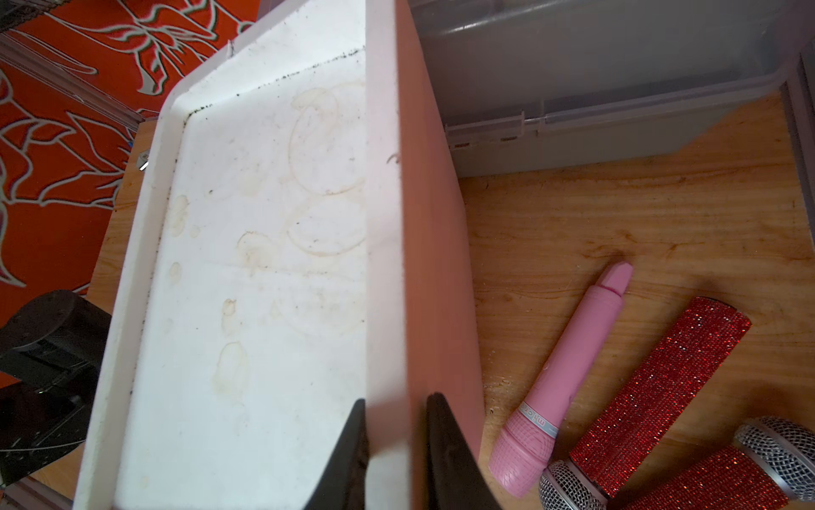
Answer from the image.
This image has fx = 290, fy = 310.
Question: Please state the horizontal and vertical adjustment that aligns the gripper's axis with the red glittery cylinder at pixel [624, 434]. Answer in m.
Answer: right by 0.192 meters, down by 0.157 meters

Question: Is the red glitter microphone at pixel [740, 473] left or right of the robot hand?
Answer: right

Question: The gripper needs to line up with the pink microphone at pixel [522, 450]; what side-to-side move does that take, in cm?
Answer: right by 11.1 centimeters

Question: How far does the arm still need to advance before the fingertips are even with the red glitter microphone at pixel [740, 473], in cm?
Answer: ~6.5 centimeters

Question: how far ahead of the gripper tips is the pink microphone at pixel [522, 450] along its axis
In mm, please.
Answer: ~98 millimeters

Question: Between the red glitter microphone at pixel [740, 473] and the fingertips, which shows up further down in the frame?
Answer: the red glitter microphone at pixel [740, 473]

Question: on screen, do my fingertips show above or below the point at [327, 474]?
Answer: above

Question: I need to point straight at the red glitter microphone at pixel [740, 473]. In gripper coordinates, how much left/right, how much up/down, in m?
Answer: right by 0.263 meters, down by 0.157 meters

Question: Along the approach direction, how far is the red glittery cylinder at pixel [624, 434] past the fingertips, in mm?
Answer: ~94 millimeters

